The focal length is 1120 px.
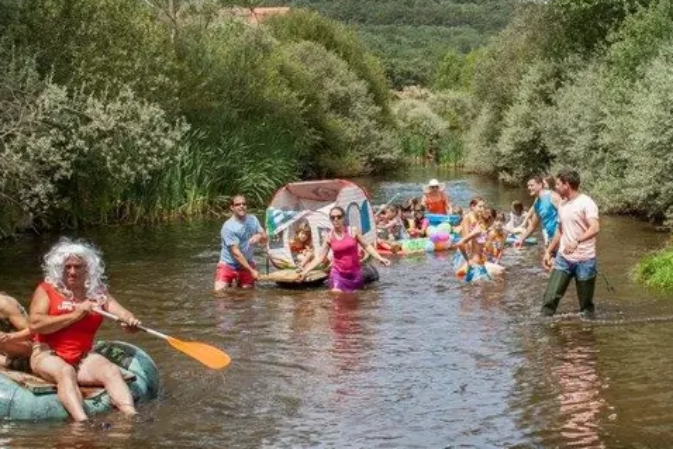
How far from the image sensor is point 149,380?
996 centimetres

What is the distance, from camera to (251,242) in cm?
1708

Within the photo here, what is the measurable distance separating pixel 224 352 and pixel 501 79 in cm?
3258

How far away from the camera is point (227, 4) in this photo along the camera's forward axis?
120ft

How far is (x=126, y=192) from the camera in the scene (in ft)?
89.4

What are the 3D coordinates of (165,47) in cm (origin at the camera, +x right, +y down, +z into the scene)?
(-457, -475, 3022)

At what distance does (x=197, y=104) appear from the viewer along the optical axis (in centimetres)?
3156

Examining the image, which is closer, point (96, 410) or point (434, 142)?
point (96, 410)

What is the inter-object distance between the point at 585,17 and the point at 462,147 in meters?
25.3

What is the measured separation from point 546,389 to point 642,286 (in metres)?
5.97

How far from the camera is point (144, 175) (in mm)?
22411

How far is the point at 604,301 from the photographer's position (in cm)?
1422

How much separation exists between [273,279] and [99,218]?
35.5ft

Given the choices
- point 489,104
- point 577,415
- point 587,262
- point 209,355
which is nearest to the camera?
point 577,415

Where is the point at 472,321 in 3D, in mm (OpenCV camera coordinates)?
(1672, 1195, 13750)

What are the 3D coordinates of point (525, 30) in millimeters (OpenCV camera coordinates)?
(6648, -6826, 38964)

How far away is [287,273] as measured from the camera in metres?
16.8

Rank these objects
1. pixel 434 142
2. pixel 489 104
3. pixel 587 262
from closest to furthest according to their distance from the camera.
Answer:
pixel 587 262
pixel 489 104
pixel 434 142

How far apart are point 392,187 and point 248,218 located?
26321mm

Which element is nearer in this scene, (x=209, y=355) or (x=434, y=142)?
(x=209, y=355)

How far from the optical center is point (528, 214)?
745 inches

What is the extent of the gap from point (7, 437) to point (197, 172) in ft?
69.8

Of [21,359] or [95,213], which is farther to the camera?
[95,213]
